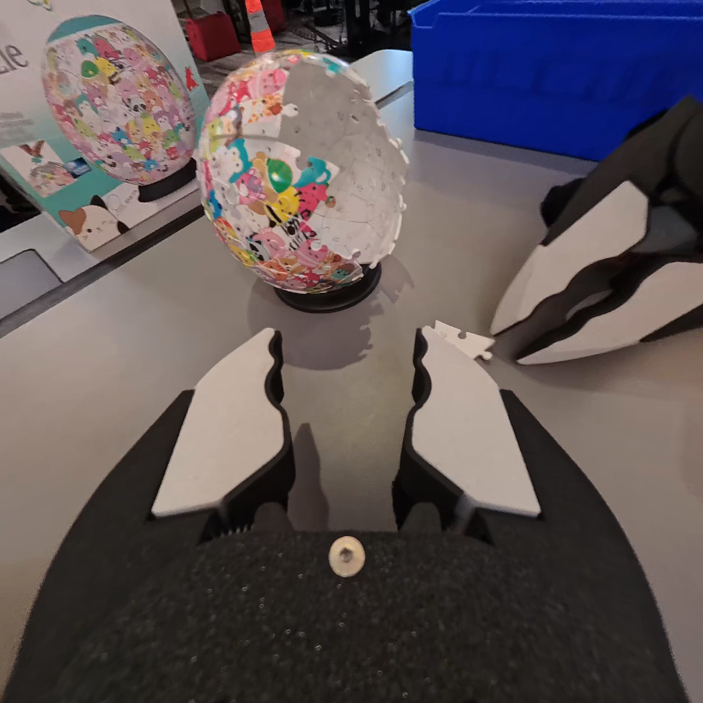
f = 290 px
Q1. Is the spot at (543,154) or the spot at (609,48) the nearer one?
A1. The spot at (609,48)

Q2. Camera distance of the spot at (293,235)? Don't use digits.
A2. Fifteen centimetres

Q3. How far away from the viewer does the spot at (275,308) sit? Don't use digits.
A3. Twenty-three centimetres

